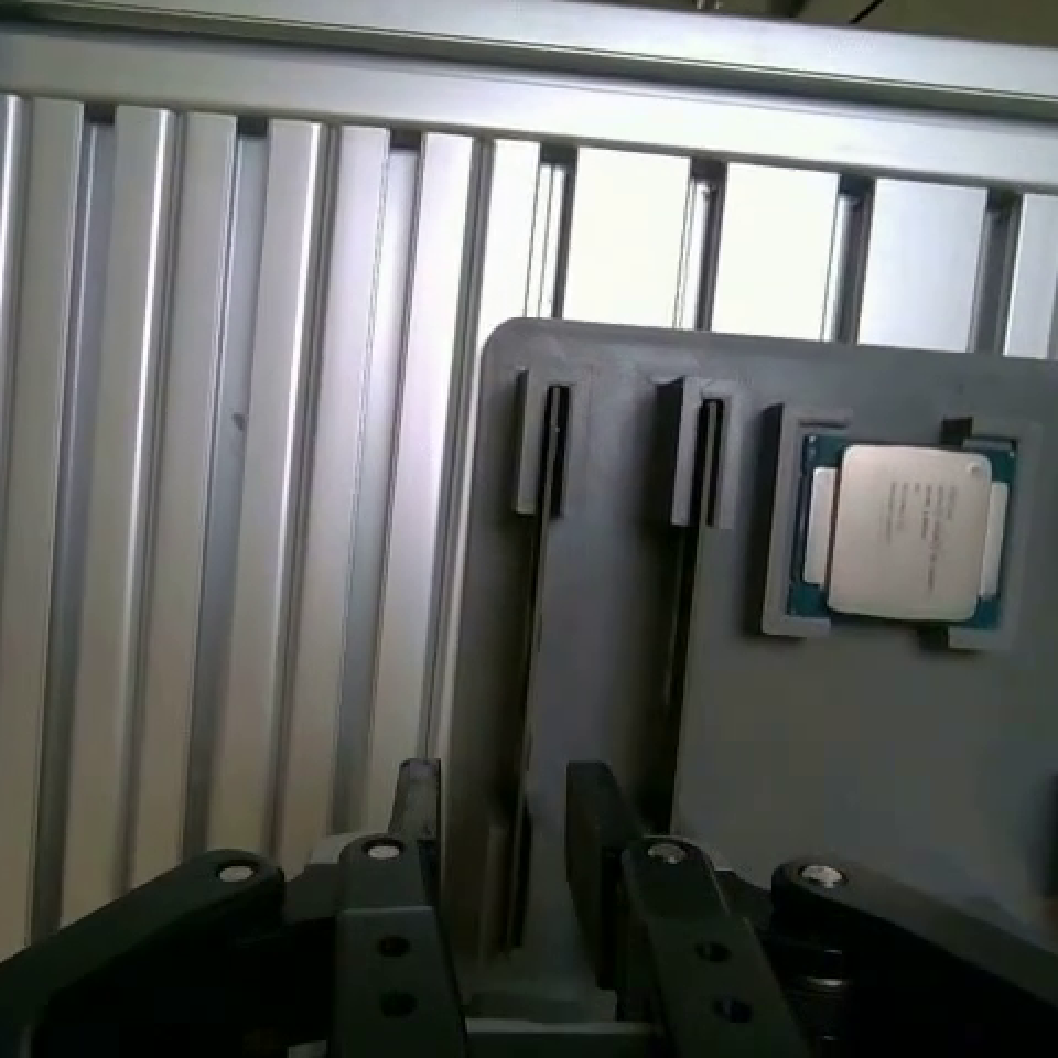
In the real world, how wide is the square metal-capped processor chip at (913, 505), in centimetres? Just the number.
3.8
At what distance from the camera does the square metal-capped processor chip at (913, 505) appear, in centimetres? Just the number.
21.0
